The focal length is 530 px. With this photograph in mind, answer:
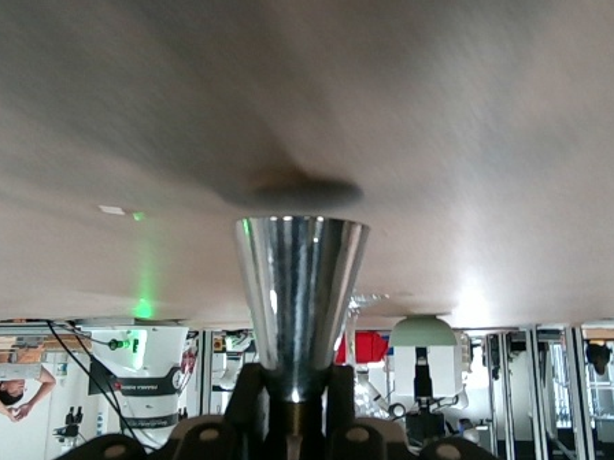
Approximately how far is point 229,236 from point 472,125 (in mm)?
127

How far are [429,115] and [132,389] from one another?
3.624ft

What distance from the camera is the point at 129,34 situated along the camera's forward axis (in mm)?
71

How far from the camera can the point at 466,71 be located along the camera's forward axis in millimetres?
81

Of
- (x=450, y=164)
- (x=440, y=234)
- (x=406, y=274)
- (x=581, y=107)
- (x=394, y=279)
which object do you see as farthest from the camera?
(x=394, y=279)

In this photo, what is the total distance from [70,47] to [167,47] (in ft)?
0.045

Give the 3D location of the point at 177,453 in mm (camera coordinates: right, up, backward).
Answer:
(-27, -47, -114)

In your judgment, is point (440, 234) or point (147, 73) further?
point (440, 234)

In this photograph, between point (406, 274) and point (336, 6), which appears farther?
point (406, 274)

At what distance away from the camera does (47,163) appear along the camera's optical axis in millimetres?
125

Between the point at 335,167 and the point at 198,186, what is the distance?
4.0cm

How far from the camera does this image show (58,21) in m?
0.068

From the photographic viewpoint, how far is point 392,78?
0.273 feet

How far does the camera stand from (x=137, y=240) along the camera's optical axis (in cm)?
22.0

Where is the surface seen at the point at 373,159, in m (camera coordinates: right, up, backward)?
(0.015, 0.016, -0.121)

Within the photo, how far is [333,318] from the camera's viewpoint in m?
0.140

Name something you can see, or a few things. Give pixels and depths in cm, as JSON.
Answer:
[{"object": "shiny metal cone cup", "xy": [296, 277], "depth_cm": 13.4}]

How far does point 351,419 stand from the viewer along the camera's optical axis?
5.04 inches
